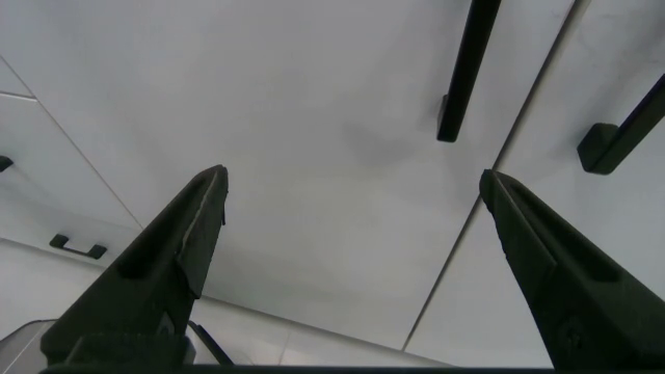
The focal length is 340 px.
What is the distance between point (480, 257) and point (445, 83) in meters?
0.19

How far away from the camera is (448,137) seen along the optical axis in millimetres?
209

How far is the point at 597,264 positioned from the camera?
0.261 feet

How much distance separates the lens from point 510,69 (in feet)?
0.60

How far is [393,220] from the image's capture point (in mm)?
310

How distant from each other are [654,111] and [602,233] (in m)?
0.14

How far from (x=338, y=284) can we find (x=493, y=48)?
337mm

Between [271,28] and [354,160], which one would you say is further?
[354,160]

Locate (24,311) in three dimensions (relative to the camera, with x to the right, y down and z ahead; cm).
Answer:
(-72.9, 29.7, 80.4)

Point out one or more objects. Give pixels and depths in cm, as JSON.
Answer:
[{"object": "cabinet door", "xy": [311, 124], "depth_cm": 24.8}]

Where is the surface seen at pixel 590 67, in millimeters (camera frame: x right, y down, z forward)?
(135, -62, 174)

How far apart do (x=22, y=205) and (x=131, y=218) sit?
0.25 meters

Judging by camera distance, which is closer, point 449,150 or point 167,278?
point 167,278

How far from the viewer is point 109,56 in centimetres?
24.7

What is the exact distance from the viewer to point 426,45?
0.610 ft

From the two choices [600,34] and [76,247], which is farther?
[76,247]

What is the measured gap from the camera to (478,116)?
0.691ft

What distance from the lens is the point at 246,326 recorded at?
2.136 feet
